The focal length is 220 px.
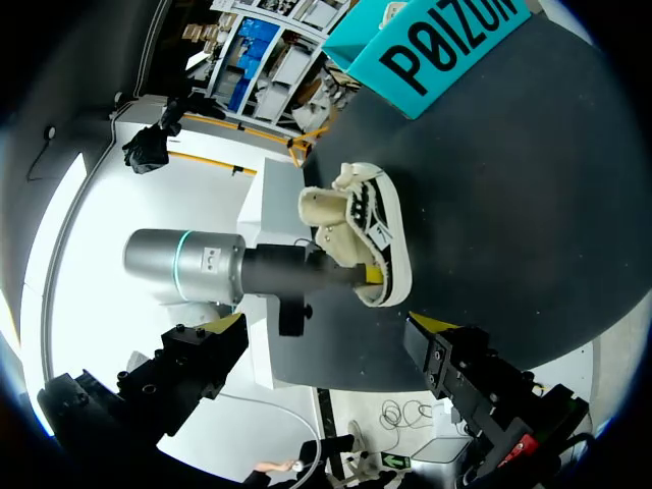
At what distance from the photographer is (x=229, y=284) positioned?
0.229 metres

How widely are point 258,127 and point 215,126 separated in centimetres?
51.9

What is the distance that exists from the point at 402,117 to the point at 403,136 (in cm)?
4.7

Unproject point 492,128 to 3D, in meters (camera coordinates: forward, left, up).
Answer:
(0.194, -0.222, 0.153)

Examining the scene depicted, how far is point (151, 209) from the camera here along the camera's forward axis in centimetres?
139.3

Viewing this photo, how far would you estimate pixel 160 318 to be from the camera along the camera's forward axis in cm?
113.2

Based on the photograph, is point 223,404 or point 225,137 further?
point 225,137

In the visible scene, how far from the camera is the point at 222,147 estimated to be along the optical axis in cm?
195.5

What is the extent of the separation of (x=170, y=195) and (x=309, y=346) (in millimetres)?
1868

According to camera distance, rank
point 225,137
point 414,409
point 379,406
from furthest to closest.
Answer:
point 225,137, point 379,406, point 414,409

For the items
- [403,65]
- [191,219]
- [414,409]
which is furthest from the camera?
[191,219]

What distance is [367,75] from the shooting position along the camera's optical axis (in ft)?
0.789

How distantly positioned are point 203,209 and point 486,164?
1991 millimetres

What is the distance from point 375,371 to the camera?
12.11 inches

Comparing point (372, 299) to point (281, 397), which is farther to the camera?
point (281, 397)

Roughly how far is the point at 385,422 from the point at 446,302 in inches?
54.16

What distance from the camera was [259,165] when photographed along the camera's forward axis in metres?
2.262

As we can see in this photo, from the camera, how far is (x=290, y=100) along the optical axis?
7.421 feet

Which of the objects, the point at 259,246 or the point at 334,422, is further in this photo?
the point at 334,422

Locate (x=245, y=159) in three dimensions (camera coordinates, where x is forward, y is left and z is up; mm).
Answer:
(2145, 915, 920)

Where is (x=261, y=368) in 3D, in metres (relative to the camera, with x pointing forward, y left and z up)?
(1.209, 0.440, -0.839)

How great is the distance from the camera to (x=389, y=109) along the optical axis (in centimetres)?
37.9

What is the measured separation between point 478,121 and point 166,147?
1.695 meters
